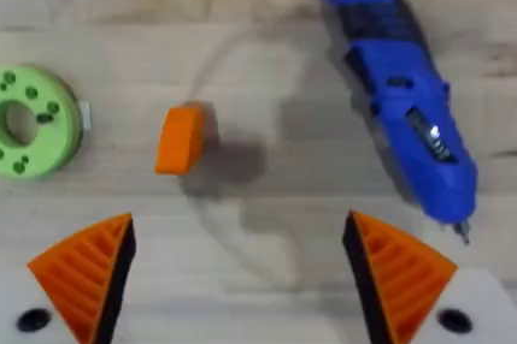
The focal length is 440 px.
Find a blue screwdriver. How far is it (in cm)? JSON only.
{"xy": [406, 107], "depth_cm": 30.1}
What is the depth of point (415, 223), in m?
0.36
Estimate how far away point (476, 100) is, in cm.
33.7
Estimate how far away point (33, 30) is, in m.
0.34
